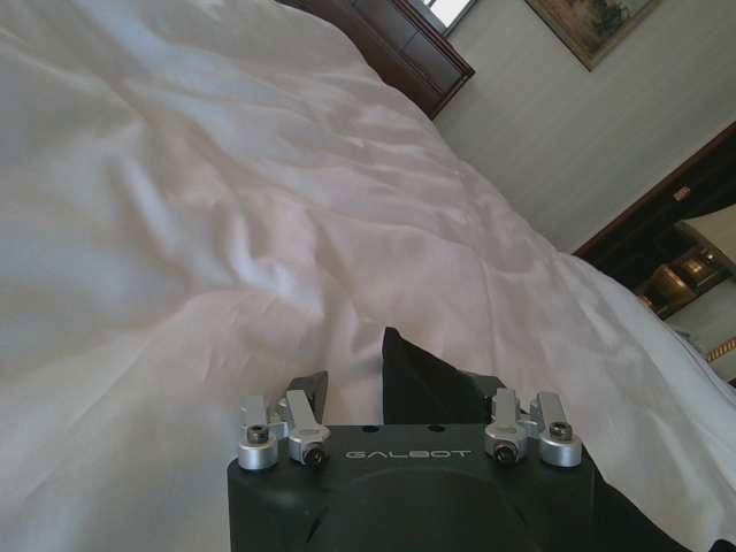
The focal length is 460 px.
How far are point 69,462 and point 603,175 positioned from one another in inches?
145.40

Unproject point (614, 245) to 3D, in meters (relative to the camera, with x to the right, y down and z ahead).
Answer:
(1.813, -0.267, 3.355)

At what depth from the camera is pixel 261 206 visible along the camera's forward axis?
0.311m

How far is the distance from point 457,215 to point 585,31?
117.09 inches

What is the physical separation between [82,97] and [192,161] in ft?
0.222

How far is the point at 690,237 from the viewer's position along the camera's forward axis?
2.143 meters

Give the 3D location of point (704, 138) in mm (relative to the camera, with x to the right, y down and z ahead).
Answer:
(2294, -983, 3095)

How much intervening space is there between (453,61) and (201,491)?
282.8 cm

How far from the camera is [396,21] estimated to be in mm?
2509

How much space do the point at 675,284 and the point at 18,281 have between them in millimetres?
2590

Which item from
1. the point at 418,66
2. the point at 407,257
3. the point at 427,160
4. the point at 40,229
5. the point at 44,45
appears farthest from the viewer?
the point at 418,66

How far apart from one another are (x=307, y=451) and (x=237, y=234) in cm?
15.2

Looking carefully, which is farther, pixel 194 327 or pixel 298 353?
pixel 298 353

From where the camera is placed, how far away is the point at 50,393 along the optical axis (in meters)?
0.126

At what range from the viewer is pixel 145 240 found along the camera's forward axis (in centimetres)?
19.0

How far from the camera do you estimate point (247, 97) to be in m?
0.410

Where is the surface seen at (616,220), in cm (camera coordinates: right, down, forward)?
(181.8, -45.2, 333.1)

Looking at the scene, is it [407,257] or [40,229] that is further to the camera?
[407,257]

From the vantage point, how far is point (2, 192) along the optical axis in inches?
6.14

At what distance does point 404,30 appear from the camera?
252.5 centimetres

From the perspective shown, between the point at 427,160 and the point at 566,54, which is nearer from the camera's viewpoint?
the point at 427,160

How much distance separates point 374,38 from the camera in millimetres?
2554

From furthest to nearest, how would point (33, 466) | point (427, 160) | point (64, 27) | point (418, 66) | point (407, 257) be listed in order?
1. point (418, 66)
2. point (427, 160)
3. point (407, 257)
4. point (64, 27)
5. point (33, 466)
